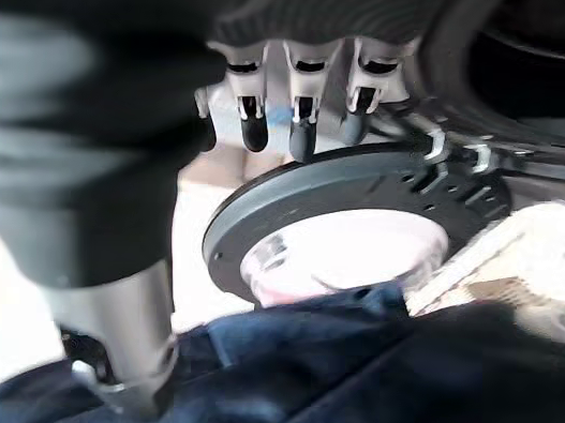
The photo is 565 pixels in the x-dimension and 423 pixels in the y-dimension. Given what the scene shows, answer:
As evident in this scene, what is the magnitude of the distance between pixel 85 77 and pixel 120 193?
0.061ft

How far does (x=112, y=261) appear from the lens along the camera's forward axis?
63mm

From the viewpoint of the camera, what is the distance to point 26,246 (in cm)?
5.7

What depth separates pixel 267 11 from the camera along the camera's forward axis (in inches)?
2.81

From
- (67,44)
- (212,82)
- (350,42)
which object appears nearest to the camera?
(67,44)

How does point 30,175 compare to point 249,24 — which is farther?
point 249,24

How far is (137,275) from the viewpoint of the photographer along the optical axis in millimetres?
68

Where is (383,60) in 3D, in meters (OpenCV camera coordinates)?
(0.035, -0.053, 0.126)

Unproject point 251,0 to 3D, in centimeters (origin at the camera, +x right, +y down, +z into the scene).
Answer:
(-0.6, -4.0, 6.7)

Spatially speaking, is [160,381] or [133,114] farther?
[160,381]

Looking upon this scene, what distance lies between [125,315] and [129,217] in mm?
24

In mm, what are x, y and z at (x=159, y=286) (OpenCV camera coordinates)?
(-28, 17, 73)

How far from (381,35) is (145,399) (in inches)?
4.22

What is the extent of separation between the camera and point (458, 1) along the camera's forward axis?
0.453 ft

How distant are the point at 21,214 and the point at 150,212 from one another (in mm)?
20

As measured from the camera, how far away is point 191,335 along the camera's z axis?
175mm

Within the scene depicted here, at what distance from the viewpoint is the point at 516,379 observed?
6.40 inches

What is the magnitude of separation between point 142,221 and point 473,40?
0.18 metres

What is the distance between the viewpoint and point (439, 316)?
20.9 centimetres

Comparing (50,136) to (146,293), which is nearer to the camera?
(50,136)

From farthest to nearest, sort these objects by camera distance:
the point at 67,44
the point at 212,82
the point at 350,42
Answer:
the point at 350,42 → the point at 212,82 → the point at 67,44

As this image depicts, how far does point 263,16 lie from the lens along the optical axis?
0.239 feet

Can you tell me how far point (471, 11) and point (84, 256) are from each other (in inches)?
6.38
